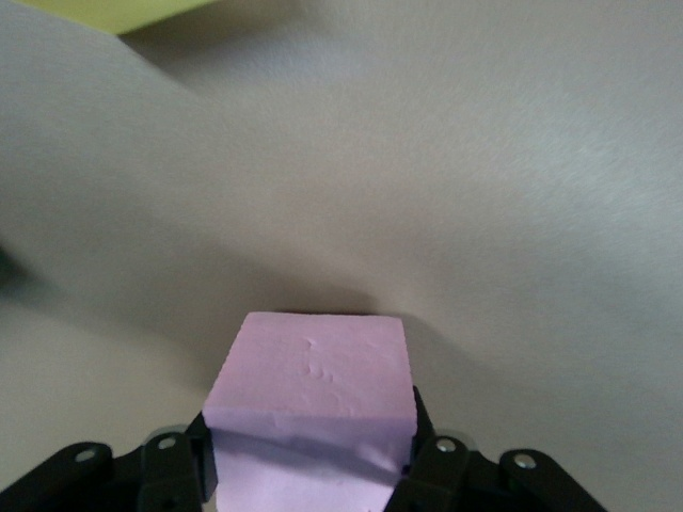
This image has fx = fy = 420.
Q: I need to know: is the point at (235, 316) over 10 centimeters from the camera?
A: yes
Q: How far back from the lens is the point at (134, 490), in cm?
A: 10.2 centimeters
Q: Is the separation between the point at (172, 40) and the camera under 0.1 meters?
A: no
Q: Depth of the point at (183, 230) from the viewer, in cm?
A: 17.8 centimeters
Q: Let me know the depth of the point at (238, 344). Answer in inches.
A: 6.3 inches
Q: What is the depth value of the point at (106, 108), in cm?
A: 16.3 centimeters
